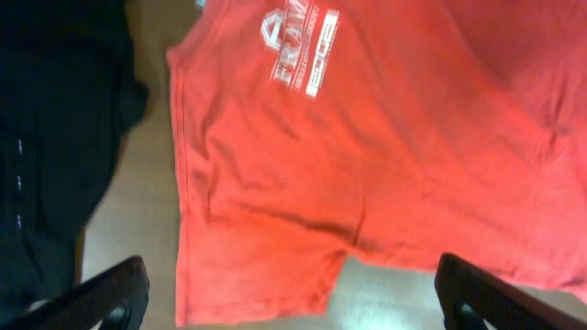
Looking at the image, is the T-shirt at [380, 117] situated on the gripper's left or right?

right

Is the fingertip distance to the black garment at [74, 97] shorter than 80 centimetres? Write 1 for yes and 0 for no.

1

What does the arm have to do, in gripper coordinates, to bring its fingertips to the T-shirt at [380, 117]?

10.9 centimetres right, then 4.1 centimetres down, then 29.7 centimetres forward

